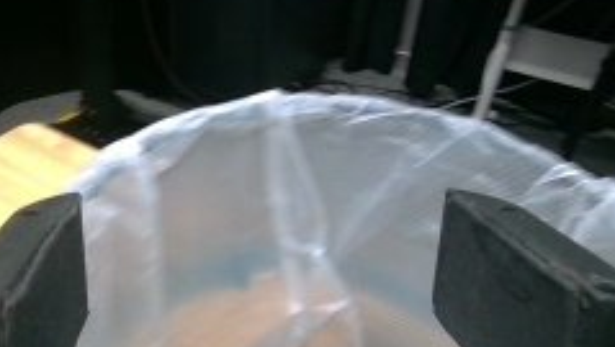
Tell me the distance from the viewpoint to the point at [230, 307]. Report lengths in millimetres. 335
Tell me the distance from the viewpoint to the point at [297, 232]. Report lengths in millimetres. 319
Tell me the distance from the viewpoint to the point at [322, 39]. Report lengths in millimetres. 2128
